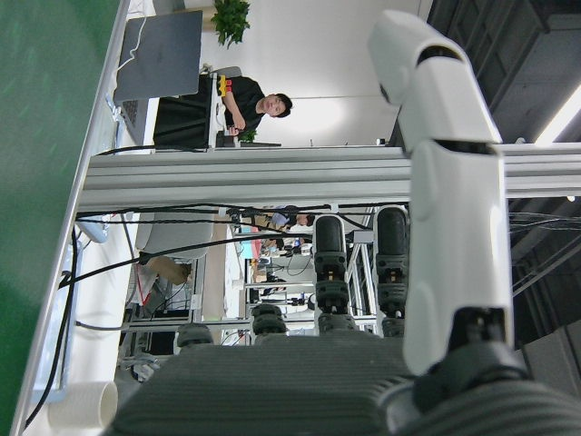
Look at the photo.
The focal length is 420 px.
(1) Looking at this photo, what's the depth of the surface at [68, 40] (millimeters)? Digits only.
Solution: 296
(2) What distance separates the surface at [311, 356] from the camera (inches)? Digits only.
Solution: 3.7
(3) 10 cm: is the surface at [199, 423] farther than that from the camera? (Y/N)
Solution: N
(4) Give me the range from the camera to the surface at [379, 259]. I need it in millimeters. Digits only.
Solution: 210
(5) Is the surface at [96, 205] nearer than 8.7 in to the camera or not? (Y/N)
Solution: N
